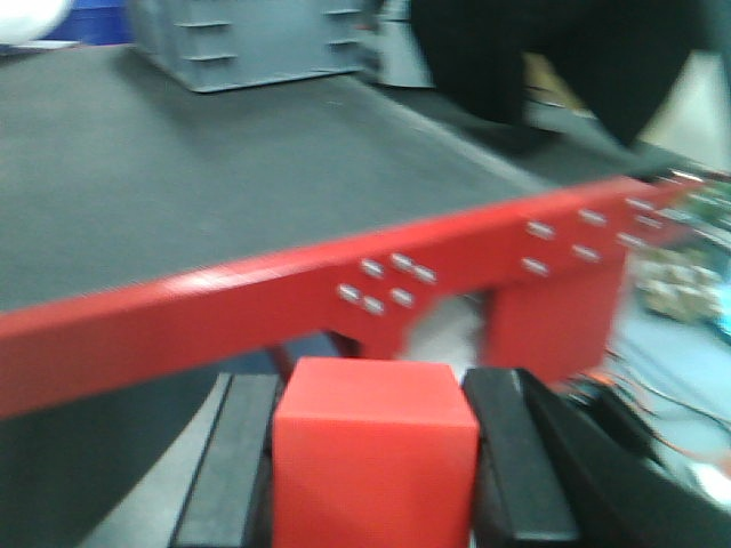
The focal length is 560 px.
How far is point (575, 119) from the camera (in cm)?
107.6
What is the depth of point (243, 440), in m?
0.089
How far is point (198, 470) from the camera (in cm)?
8.3
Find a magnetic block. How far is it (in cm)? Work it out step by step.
Position in the image: (375, 457)
Opposite edges: (273, 453), (476, 453)
Span in the image = 476 - 273 = 203 px
True span: about 3.3 cm
Depth = focal length * true span / span in the image = 560 * 3.3 / 203 = 9.1 cm
